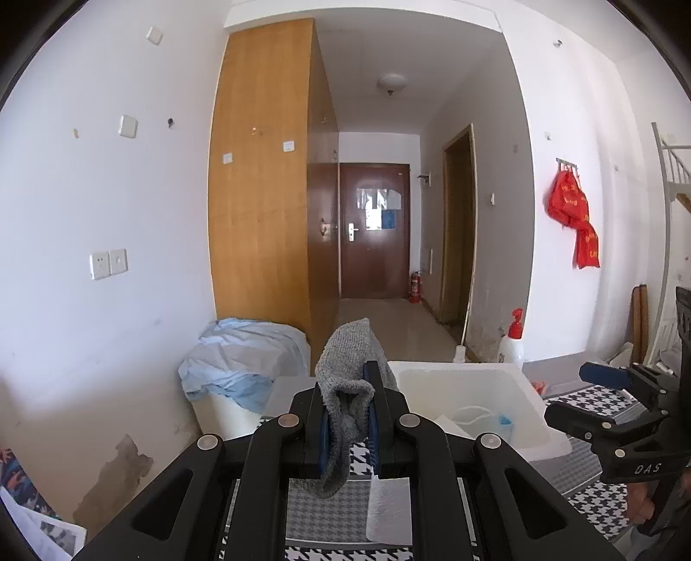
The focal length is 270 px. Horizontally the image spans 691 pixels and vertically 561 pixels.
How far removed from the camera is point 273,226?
133.1cm

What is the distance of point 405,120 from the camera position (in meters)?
2.838

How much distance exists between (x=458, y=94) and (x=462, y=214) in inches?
50.75

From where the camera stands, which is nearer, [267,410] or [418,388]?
[418,388]

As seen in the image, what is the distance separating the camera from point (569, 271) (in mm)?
1220

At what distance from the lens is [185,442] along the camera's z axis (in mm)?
1001

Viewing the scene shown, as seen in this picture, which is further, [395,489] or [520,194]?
[520,194]

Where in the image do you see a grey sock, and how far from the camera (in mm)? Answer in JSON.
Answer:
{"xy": [350, 367], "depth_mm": 114}

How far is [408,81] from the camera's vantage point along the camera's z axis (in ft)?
6.033

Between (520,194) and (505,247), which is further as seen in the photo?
(505,247)

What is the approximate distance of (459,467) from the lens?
0.063 meters

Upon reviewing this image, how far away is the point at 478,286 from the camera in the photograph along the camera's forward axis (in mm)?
1969

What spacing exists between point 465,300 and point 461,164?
1441 millimetres

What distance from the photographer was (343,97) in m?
2.245

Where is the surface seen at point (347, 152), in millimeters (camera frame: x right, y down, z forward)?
(4, -2151, 3445)

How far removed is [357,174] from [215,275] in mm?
2848

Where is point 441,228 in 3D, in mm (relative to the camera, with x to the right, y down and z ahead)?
(1063, -814, 2803)

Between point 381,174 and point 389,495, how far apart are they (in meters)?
3.916
